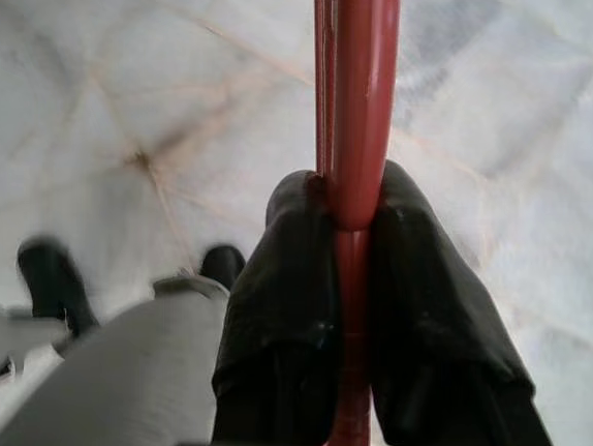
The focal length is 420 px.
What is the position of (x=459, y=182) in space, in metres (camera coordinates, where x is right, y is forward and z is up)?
(0.262, 0.670, 0.066)

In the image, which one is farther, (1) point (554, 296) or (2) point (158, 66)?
(1) point (554, 296)

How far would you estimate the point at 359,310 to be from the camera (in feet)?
0.231

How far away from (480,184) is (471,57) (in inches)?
7.95

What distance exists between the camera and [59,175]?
615 mm

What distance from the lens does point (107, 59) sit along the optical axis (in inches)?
23.78

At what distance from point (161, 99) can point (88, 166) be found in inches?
5.92

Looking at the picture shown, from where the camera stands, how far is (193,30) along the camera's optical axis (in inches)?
23.88

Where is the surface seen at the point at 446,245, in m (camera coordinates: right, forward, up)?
(0.023, 0.064, -0.003)

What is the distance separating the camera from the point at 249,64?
616mm

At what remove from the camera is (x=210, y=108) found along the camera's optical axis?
62.0cm

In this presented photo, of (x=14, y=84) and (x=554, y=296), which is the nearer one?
(x=14, y=84)

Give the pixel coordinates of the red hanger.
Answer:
[354,93]

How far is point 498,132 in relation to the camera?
665mm

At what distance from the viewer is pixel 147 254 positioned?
24.94 inches

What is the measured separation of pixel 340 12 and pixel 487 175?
0.684m

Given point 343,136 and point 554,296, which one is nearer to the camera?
point 343,136

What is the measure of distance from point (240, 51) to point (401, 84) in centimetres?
25.6
